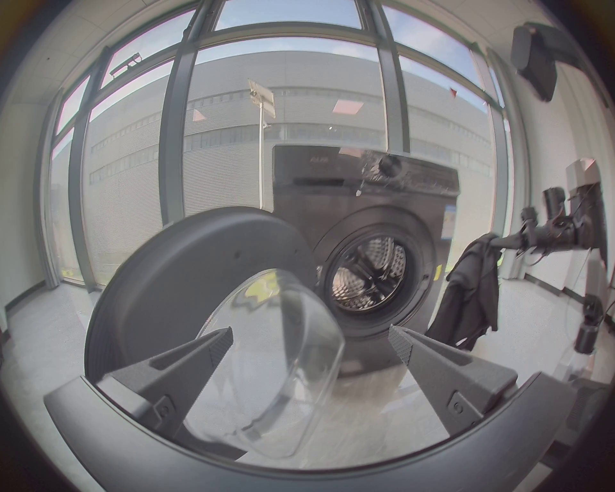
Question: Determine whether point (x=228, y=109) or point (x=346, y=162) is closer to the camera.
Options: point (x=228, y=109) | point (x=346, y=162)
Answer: point (x=346, y=162)

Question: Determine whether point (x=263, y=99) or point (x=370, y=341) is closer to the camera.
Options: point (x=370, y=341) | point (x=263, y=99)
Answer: point (x=370, y=341)

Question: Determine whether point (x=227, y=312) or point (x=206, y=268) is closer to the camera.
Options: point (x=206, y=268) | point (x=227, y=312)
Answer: point (x=206, y=268)

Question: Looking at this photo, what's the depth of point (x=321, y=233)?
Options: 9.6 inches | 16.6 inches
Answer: 16.6 inches

